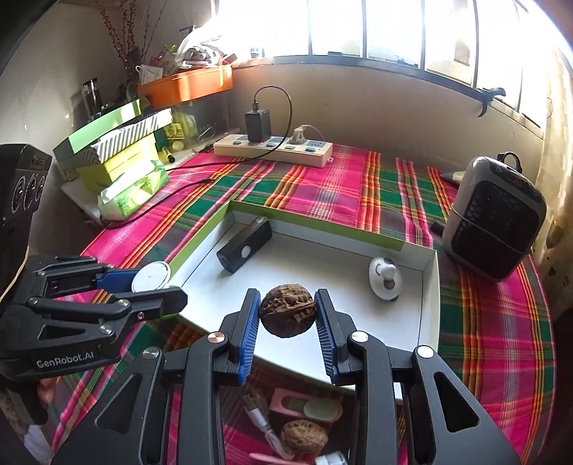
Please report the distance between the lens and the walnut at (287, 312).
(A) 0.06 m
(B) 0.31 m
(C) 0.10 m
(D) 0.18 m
C
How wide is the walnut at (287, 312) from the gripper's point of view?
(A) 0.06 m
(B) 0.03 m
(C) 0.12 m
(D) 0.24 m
B
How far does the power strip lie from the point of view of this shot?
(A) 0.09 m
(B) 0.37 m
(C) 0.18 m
B
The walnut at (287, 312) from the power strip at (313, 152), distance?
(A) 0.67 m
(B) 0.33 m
B
